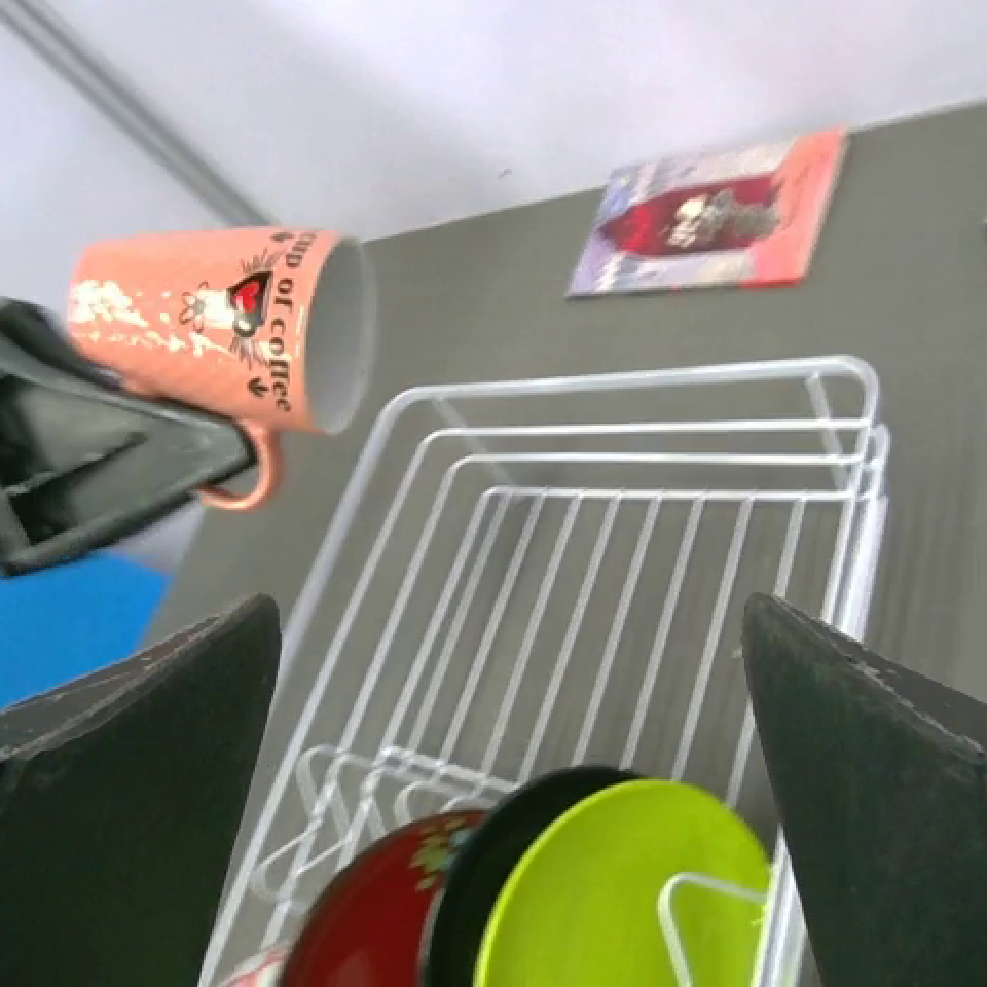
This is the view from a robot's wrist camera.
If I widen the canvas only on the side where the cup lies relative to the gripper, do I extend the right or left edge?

Left.

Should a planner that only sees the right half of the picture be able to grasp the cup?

No.

